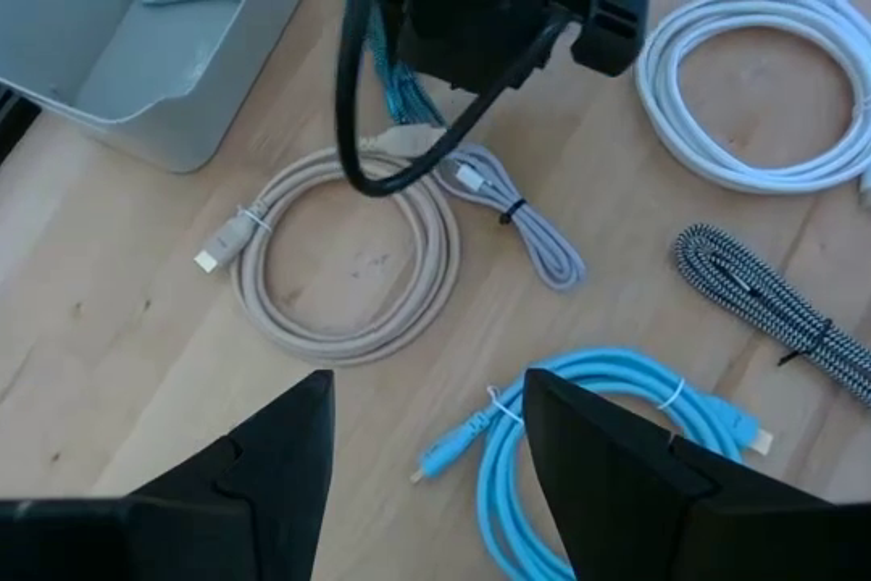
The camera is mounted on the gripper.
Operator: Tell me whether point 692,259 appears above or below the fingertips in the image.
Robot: above
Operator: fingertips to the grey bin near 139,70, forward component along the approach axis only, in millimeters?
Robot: 323 mm
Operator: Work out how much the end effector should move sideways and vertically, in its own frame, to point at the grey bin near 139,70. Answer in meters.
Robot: 0.189 m to the left; 0.082 m up
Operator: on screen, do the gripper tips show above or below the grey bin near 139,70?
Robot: below
